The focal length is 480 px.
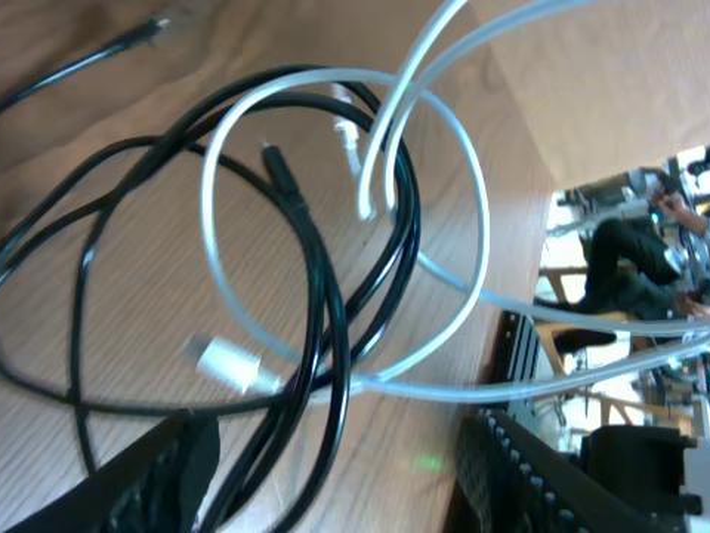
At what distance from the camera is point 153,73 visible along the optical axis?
0.27 m

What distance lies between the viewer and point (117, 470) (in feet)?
0.21

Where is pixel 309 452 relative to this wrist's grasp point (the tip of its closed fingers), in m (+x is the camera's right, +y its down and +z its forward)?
(-0.025, 0.086, 0.213)

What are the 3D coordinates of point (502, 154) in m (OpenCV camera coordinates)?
(0.205, -0.156, 0.676)

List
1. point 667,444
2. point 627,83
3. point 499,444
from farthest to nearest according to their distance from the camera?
point 627,83
point 667,444
point 499,444

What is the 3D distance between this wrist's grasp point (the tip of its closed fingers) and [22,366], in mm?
170

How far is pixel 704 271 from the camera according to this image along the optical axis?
5.530 ft

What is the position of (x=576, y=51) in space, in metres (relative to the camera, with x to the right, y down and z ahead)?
(0.314, -0.306, 0.688)

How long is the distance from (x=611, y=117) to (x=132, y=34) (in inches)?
27.55

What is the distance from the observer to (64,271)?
21.6 centimetres

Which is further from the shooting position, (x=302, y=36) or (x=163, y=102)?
(x=302, y=36)

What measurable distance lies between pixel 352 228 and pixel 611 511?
332 mm

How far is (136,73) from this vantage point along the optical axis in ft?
0.87

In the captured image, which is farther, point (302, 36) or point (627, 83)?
point (627, 83)

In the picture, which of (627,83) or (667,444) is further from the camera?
(627,83)

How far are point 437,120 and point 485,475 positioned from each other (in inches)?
20.27

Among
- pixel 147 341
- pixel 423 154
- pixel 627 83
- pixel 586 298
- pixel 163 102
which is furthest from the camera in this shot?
pixel 586 298

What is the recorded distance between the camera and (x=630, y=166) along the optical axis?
2.534 feet

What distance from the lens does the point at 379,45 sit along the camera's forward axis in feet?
1.56

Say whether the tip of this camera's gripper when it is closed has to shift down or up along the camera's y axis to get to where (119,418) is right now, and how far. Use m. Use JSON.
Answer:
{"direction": "down", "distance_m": 0.038}

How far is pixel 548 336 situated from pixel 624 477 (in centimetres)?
172.3

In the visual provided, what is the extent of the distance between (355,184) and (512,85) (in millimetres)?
476

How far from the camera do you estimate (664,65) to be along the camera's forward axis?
2.175 feet

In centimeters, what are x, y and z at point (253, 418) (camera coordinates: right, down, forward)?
(-6.0, 8.9, 28.0)

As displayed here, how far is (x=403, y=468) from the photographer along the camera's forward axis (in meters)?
0.38

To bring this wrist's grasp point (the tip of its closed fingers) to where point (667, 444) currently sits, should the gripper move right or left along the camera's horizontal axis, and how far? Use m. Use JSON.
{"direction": "right", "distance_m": 0.235}

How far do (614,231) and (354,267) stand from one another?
175.5 centimetres
